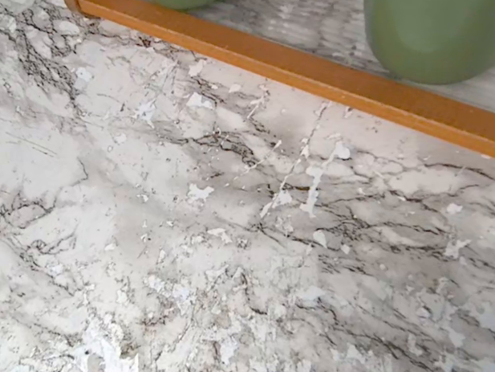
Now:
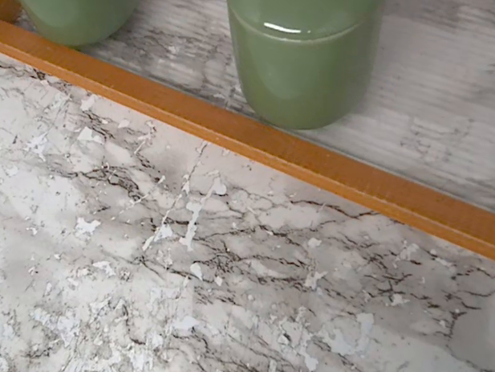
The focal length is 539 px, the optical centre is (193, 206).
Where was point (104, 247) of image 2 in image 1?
[219, 214]
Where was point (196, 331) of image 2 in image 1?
[322, 301]
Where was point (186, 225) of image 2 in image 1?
[307, 191]
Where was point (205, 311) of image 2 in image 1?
[332, 281]
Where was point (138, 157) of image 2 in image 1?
[251, 121]
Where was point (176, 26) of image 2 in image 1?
out of view
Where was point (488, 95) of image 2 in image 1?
out of view
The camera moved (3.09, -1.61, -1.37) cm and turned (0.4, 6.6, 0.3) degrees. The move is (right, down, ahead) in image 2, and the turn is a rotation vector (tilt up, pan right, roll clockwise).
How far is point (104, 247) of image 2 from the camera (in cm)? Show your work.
Match in image 1: (219, 214)
Lens distortion: small
Without the rotation = (219, 214) rotated by (-0.4, -6.6, -0.3) degrees = (157, 218)
Disparity in x = 157 − 104 = 53 px
Pixels from centre = 157 − 193 = -36 px
Depth = (focal length × move right − pixels from centre × move ahead) / disparity = (539 × 3.09 − (-36) × (-1.37)) / 53 = (1665.51 − 49.32) / 53 = 1616.19 / 53 = 30.5 cm
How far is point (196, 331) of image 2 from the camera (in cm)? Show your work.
Match in image 1: (322, 301)
Lens distortion: small, but non-square pixels can throw off triangulation
Estimated depth ≈ 28.1 cm
